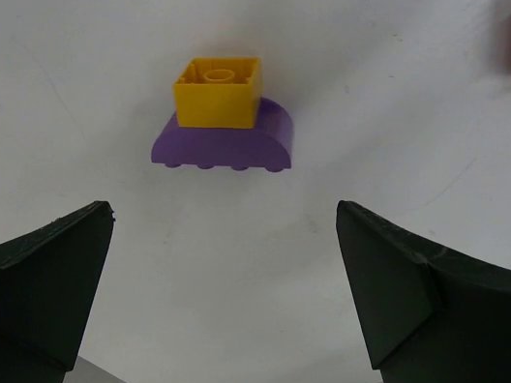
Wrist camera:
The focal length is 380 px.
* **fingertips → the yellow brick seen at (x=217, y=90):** 0.05 m
